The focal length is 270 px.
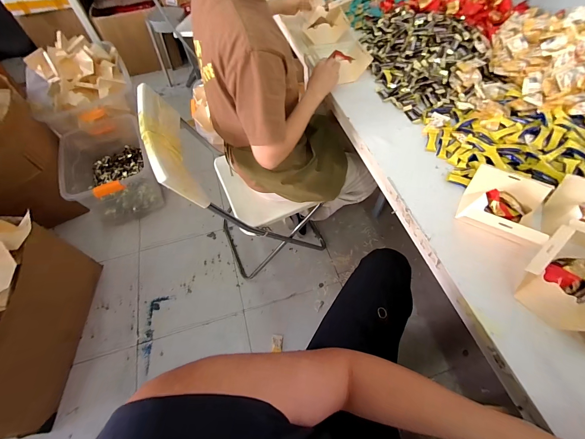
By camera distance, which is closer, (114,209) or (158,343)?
(158,343)

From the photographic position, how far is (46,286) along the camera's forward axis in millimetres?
904

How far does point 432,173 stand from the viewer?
2.074 feet

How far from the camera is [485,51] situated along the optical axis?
2.625 ft

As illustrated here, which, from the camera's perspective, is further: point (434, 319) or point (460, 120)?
point (434, 319)

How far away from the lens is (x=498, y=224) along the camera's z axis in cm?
48.3

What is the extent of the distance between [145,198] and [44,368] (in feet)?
2.67

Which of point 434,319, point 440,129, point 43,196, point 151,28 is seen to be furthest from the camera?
point 151,28

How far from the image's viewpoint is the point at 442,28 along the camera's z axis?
2.681 ft

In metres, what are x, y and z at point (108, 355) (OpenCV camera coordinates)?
(-0.727, 0.540, 1.082)

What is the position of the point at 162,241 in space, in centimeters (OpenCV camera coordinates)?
(-65.5, 11.0, 137.8)

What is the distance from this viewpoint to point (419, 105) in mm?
749

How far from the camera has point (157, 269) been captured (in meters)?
1.29

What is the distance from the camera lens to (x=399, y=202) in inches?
23.70

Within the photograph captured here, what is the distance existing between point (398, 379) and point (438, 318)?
2.738 feet

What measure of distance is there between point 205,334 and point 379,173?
947 millimetres

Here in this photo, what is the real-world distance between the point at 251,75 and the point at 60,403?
1.28m

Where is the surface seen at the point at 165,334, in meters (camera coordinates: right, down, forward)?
(-0.526, 0.477, 1.133)

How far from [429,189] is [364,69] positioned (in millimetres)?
469

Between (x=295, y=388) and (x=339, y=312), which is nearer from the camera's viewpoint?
(x=295, y=388)

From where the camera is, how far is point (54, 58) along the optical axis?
1.50 metres

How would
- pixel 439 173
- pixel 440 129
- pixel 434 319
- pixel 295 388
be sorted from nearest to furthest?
1. pixel 295 388
2. pixel 439 173
3. pixel 440 129
4. pixel 434 319

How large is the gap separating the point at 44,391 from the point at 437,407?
1.22 metres
